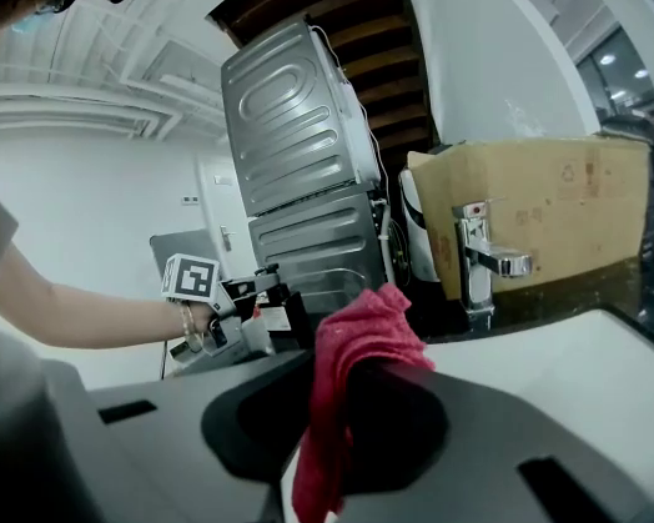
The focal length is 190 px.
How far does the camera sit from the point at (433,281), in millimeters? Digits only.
1072
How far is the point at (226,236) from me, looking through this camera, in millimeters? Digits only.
2198
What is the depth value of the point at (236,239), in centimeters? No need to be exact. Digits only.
234
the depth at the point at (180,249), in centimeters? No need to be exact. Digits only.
149
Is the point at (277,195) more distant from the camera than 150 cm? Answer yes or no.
No.
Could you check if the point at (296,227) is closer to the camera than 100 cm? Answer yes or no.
Yes.
